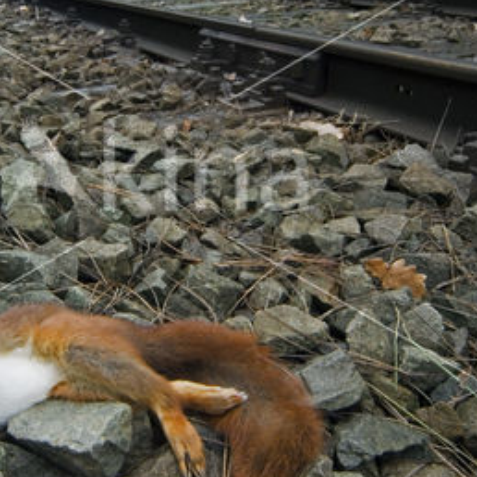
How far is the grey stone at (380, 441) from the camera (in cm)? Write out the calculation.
Opposite edges: (335, 459), (425, 435)
Actual size ≈ 5.0 cm
Size in pixels = √((425 − 335)² + (459 − 435)²) = 93 px
Focal length ≈ 690 px
Distance from the camera = focal length × actual size ÷ size in pixels = 690 × 5.0 ÷ 93 = 37.1 cm
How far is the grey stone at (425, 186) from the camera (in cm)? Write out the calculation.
Opposite edges: (398, 178), (460, 196)
Actual size ≈ 6.3 cm
Size in pixels = √((460 − 398)² + (196 − 178)²) = 65 px
Distance from the camera = focal length × actual size ÷ size in pixels = 690 × 6.3 ÷ 65 = 66.9 cm
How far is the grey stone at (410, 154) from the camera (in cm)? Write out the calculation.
Opposite edges: (382, 162), (436, 160)
Actual size ≈ 5.9 cm
Size in pixels = √((436 − 382)² + (162 − 160)²) = 54 px
Distance from the camera = focal length × actual size ÷ size in pixels = 690 × 5.9 ÷ 54 = 75.4 cm
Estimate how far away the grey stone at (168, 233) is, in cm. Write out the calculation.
Opposite edges: (143, 233), (188, 233)
Actual size ≈ 3.8 cm
Size in pixels = 188 − 143 = 45 px
Distance from the camera = focal length × actual size ÷ size in pixels = 690 × 3.8 ÷ 45 = 58.3 cm
